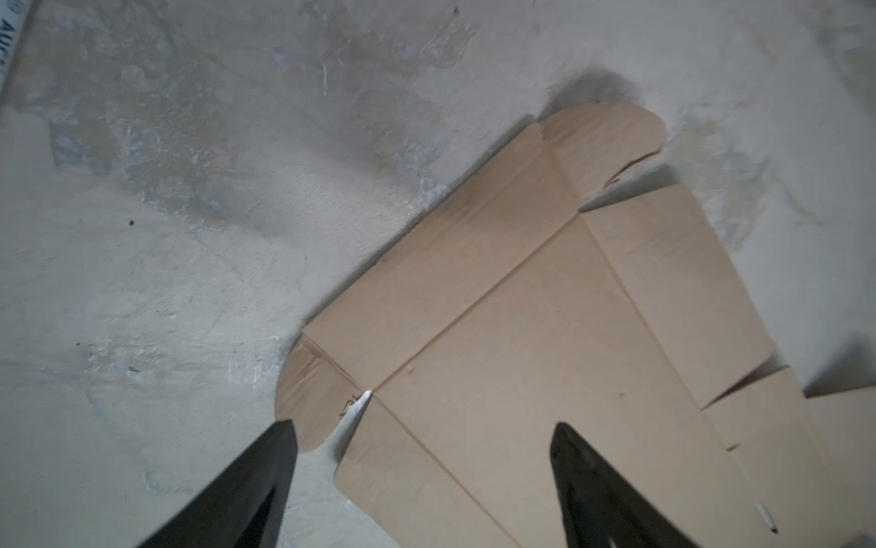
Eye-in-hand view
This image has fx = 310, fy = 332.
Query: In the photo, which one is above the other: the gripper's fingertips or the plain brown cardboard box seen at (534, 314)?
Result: The plain brown cardboard box seen at (534, 314).
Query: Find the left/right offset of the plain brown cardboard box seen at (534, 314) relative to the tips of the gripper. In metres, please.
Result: Right by 0.060 metres.
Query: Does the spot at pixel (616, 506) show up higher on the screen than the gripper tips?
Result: No.
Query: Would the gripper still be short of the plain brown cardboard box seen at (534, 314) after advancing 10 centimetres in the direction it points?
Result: No.
